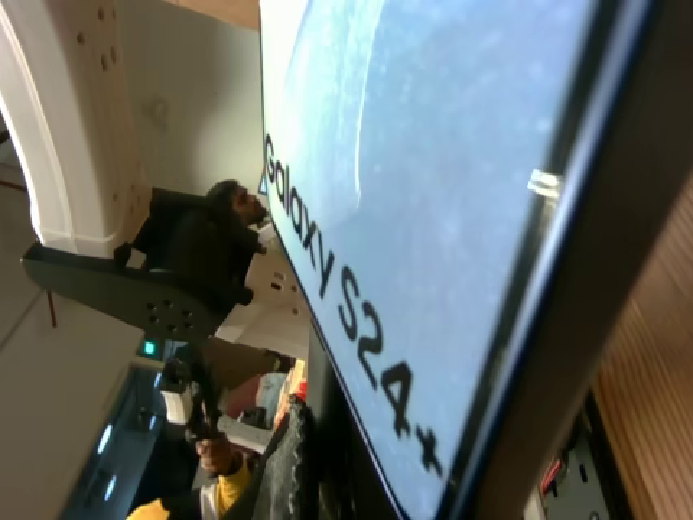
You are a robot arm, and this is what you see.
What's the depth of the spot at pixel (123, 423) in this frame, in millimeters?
Around 4114 millimeters.
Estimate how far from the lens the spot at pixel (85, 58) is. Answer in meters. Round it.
Around 0.22 meters.
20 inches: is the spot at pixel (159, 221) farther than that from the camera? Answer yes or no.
No.
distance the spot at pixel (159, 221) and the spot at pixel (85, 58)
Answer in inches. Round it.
Around 5 inches.
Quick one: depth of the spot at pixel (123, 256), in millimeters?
Around 295 millimeters.
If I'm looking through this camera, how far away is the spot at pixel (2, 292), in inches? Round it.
Around 143 inches.
